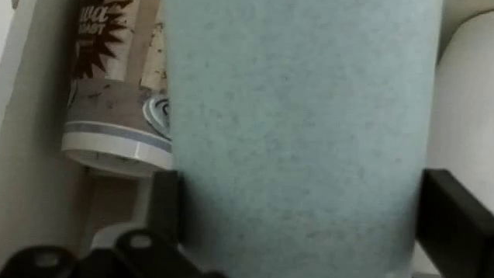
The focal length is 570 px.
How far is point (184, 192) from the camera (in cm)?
16.0
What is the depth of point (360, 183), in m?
0.145
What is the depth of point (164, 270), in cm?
11.0
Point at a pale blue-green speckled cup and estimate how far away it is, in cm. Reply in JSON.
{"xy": [303, 5], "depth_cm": 13.9}
